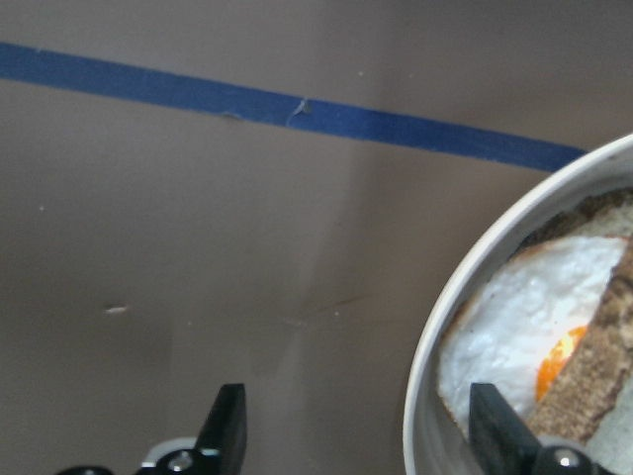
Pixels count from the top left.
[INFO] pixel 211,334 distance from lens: 0.16 m.
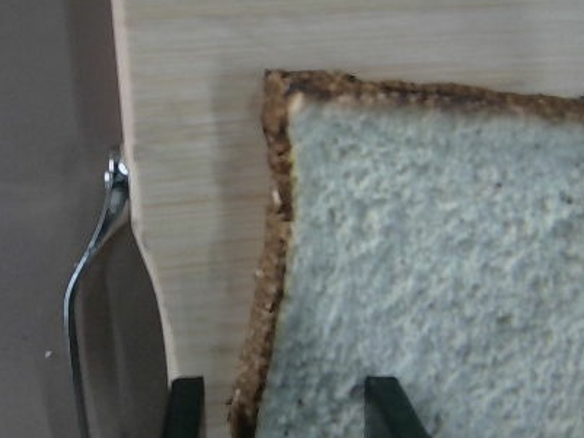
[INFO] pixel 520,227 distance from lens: 0.15 m.
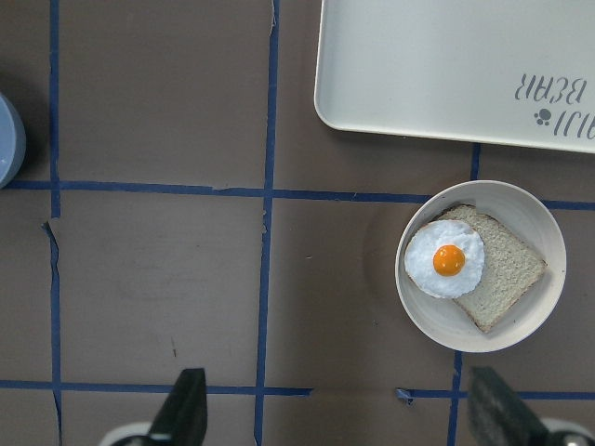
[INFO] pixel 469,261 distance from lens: 0.49 m.
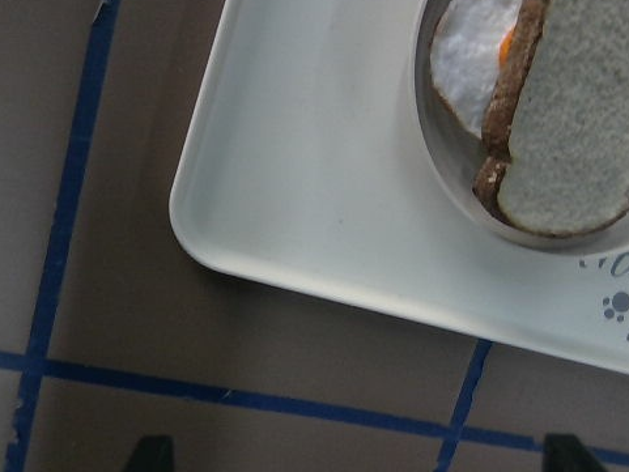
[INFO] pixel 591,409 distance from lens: 0.42 m.
